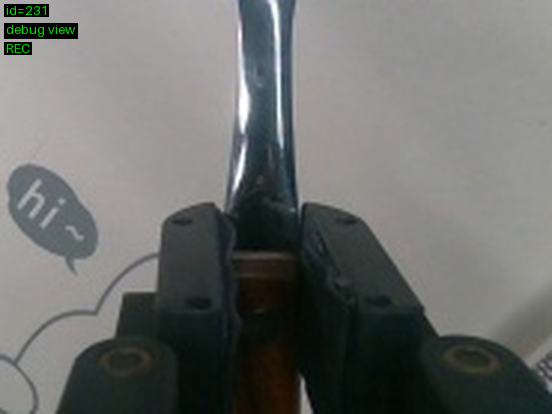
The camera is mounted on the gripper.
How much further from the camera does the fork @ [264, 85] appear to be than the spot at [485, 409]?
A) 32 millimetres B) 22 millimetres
A

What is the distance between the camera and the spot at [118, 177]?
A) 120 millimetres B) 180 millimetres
B

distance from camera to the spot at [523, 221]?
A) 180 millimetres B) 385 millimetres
A

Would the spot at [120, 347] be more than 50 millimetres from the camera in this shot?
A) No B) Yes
B

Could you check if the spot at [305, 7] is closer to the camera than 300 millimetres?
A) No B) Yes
B

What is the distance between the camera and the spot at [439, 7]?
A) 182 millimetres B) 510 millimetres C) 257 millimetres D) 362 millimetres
A

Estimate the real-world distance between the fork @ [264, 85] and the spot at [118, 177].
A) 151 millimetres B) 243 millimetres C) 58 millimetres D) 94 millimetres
D

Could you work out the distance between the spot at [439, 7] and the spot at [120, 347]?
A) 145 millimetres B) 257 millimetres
A

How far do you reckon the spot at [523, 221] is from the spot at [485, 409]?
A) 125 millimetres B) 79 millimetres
A

